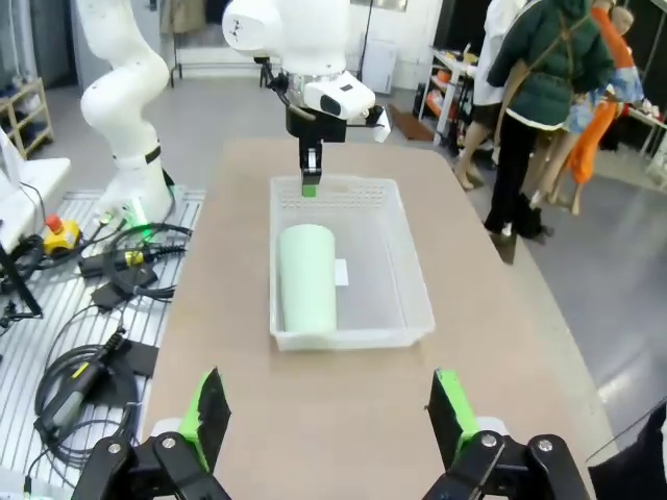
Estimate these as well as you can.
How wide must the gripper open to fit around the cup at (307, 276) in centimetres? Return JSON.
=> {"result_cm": 7}
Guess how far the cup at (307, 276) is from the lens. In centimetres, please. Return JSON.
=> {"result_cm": 49}
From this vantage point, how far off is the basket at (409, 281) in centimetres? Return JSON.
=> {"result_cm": 56}
